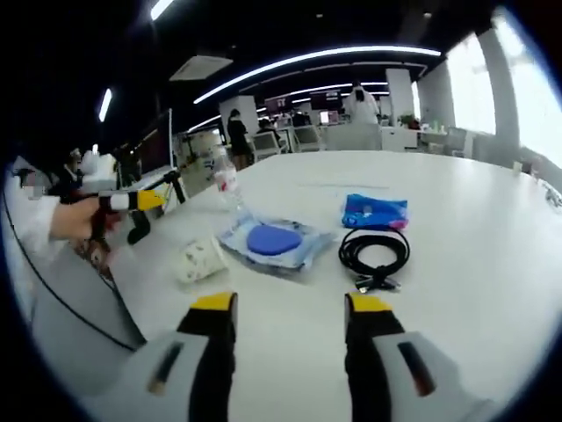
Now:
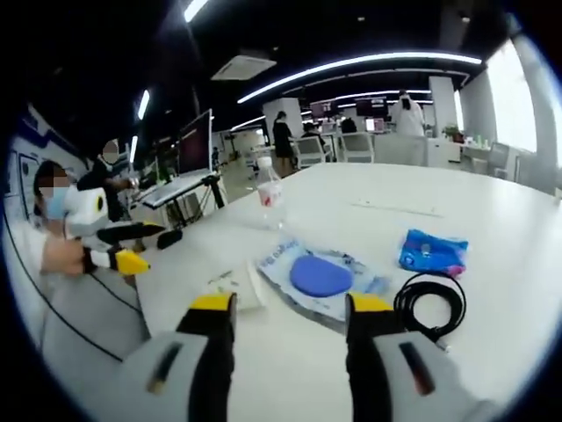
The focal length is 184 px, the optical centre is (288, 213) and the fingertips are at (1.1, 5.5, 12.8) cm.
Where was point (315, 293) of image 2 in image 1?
[269, 251]
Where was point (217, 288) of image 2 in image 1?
[185, 256]
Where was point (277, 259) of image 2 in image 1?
[235, 232]
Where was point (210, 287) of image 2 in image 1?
[179, 255]
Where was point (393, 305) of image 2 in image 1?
[338, 255]
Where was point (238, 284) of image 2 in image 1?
[203, 249]
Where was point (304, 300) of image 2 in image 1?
[260, 258]
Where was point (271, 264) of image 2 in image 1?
[230, 236]
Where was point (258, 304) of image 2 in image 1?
[222, 267]
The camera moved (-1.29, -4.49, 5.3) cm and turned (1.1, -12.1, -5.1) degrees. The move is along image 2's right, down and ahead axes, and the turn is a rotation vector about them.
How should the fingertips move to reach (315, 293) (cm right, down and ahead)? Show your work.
Same point in image 1: (269, 251)
Lens distortion: too large to triangulate
Depth: about 24.0 cm
Right of the camera: about 3.8 cm
Down from the camera: about 11.3 cm
Offset = (right, down, depth) - fingertips = (3.8, 11.3, 24.0) - (1.1, 5.5, 12.8) = (2.7, 5.8, 11.2) cm
Between the fingers? no
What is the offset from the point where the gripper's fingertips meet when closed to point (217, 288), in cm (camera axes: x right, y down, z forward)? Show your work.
Same point in image 1: (185, 256)
Lens distortion: too large to triangulate
Depth: about 22.1 cm
Right of the camera: about -9.6 cm
Down from the camera: about 10.2 cm
Offset = (right, down, depth) - fingertips = (-9.6, 10.2, 22.1) - (1.1, 5.5, 12.8) = (-10.7, 4.7, 9.3) cm
Between the fingers? no
